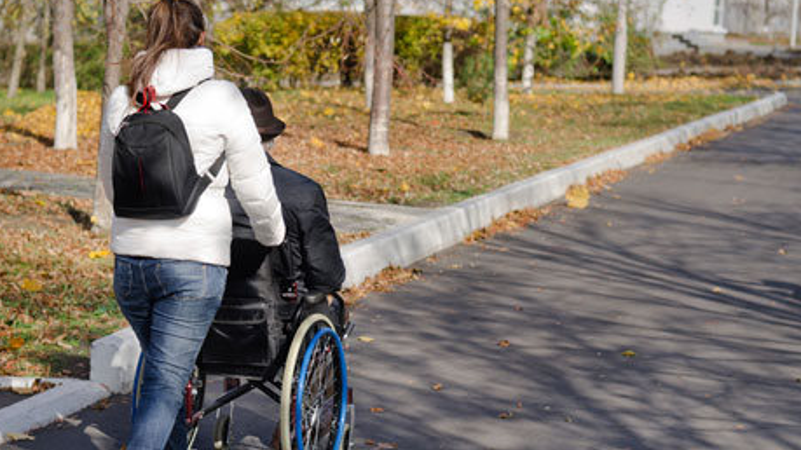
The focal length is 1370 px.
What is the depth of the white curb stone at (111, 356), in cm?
690.2
